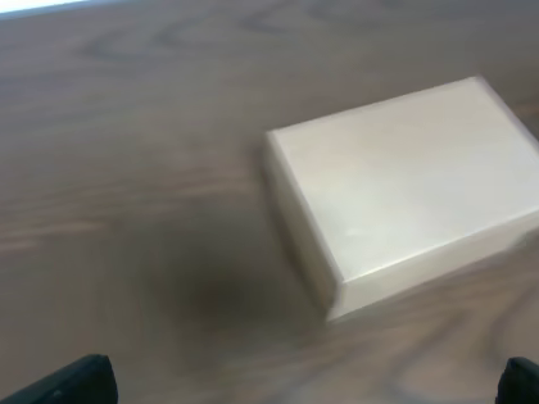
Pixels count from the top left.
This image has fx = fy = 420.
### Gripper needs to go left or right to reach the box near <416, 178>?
right

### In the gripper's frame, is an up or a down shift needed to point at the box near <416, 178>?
down

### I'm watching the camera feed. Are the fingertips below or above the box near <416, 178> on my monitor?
below

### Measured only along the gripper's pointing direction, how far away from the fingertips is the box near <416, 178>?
about 220 mm

